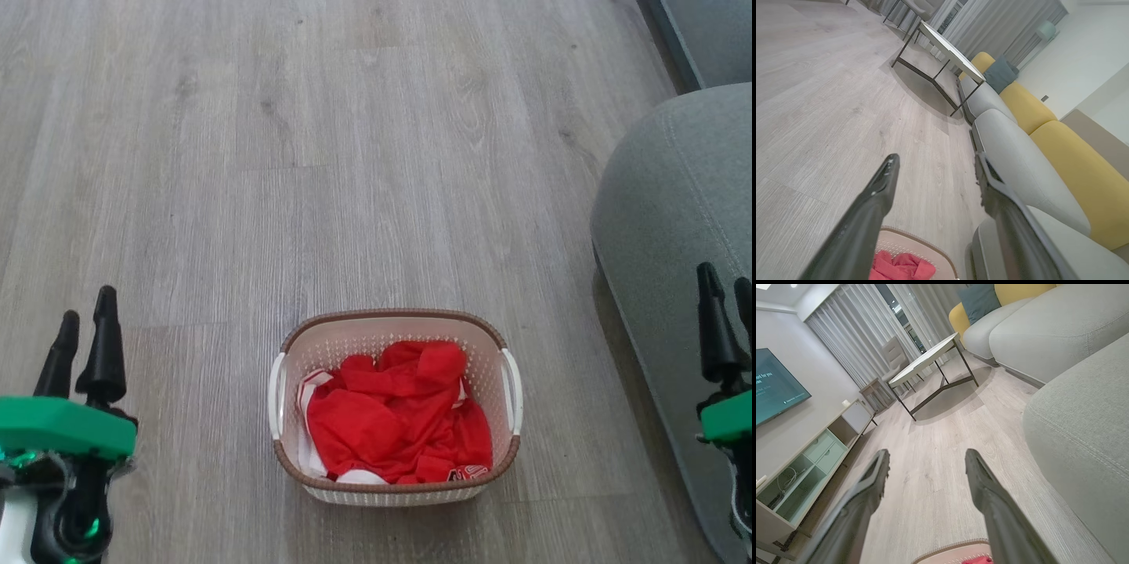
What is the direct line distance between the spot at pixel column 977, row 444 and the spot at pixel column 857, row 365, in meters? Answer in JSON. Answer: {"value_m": 3.781}
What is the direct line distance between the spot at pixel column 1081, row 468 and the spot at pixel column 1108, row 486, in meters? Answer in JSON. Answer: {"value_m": 0.047}
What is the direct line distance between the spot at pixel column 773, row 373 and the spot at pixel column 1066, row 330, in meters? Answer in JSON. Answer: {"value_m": 3.061}
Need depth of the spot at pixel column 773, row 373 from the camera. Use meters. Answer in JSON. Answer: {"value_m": 2.266}
